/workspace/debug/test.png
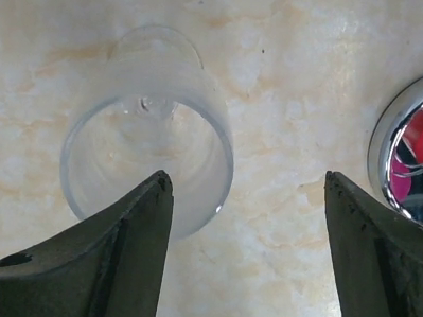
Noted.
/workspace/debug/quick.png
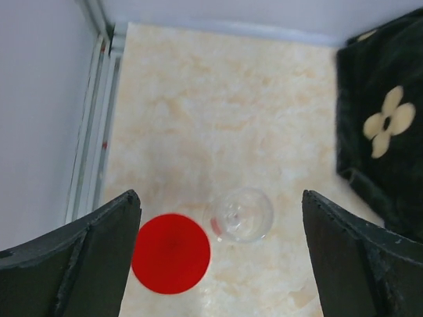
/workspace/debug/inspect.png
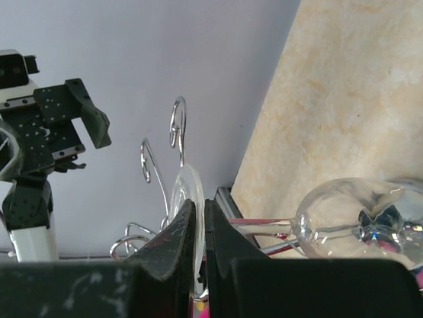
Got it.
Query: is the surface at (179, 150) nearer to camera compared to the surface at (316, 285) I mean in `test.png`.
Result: yes
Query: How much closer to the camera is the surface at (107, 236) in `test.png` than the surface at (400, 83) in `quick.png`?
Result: 37.8 centimetres
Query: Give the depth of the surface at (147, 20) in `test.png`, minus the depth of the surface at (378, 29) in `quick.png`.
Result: -24.2 centimetres
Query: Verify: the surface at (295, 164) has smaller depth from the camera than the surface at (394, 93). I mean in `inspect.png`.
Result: no
